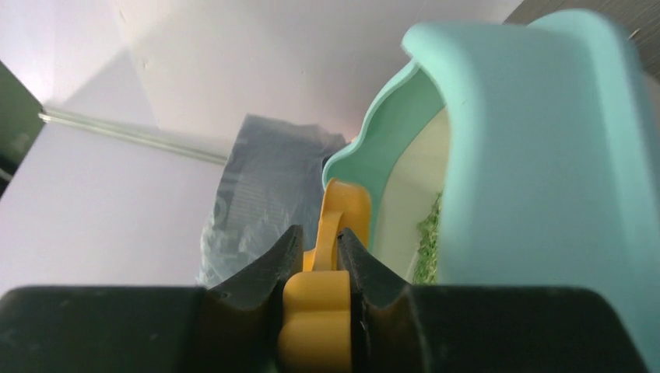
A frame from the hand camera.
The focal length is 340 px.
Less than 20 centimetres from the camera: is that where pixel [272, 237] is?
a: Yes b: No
b: No
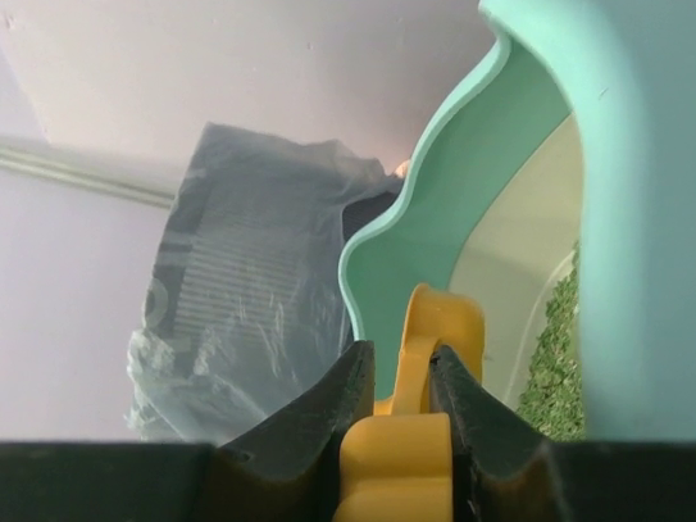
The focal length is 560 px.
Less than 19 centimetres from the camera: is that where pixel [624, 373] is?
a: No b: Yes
b: Yes
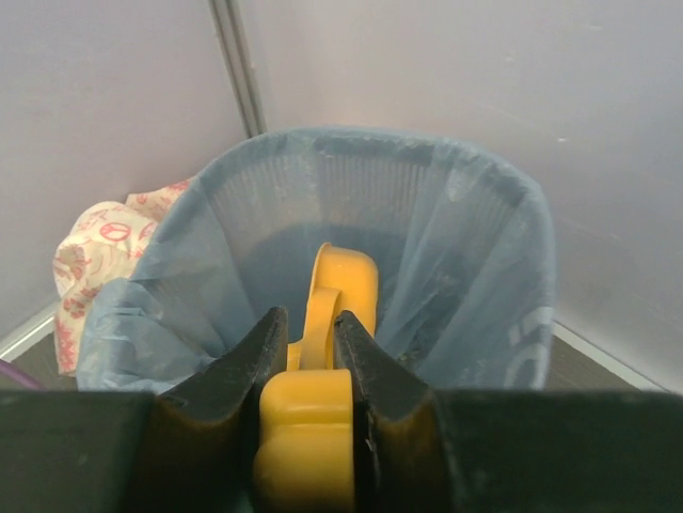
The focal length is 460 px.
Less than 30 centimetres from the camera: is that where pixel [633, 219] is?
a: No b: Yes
a: No
